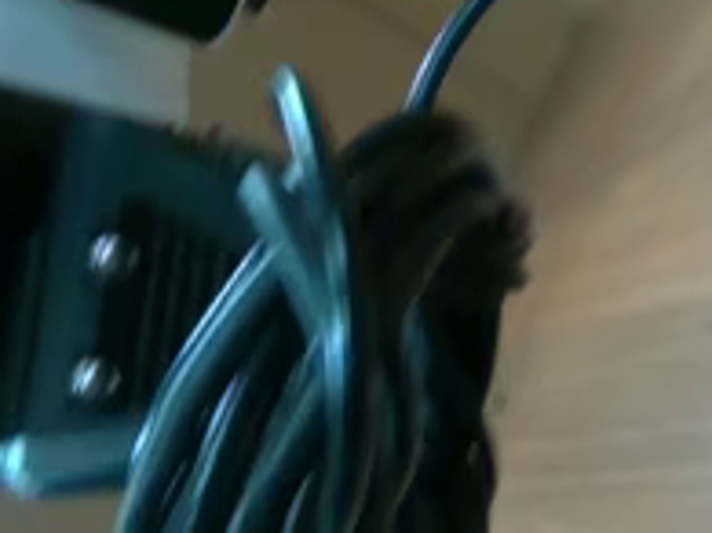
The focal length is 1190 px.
Which of these is closer to the viewer: point <556, 319> or point <213, 209>?
It's point <213, 209>.
What's the distance to point <673, 122> from the camera position? Report lengths in centimeters.
Estimated at 71.5 cm.
What's the camera depth reading for point <564, 326>? Report lengths in centimeters.
Roughly 71.5 cm.
Is the camera closer to point <695, 231> than to point <348, 271>? True or false?
False
